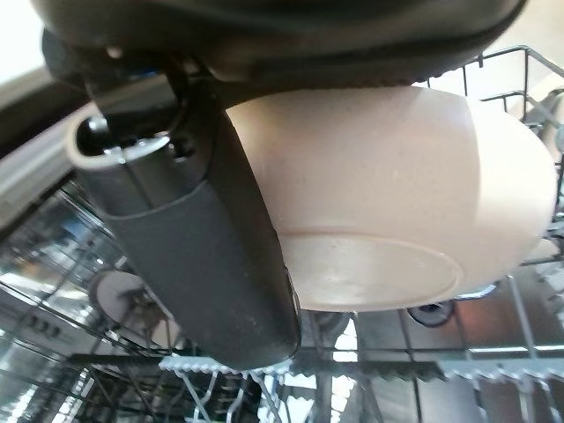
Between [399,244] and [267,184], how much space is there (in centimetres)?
5.2

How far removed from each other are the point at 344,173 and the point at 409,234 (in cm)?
3.4

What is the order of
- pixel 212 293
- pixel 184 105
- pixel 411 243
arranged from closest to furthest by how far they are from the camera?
pixel 184 105, pixel 212 293, pixel 411 243

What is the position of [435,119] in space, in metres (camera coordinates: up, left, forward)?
(0.030, -0.045, 0.078)

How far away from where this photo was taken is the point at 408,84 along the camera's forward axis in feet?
0.226

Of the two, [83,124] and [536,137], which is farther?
[536,137]

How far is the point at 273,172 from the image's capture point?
0.079 meters

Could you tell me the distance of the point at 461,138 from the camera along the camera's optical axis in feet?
0.262

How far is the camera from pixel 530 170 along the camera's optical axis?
0.288 ft

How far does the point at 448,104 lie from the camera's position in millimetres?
78

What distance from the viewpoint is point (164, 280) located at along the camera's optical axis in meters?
0.067

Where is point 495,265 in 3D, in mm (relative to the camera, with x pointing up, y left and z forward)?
(-18, -84, 105)

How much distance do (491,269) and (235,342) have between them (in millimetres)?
103

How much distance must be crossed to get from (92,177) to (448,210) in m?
0.098

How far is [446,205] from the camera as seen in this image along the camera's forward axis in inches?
3.40

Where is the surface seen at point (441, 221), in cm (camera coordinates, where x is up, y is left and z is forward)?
(0.0, -5.4, 9.0)

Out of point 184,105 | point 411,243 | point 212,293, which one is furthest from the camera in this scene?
point 411,243

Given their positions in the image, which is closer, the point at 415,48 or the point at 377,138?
the point at 415,48

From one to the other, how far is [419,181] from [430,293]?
7.5 centimetres

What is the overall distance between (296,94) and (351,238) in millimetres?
47

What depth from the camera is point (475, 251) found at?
0.322 ft

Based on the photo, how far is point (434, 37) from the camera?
49 millimetres
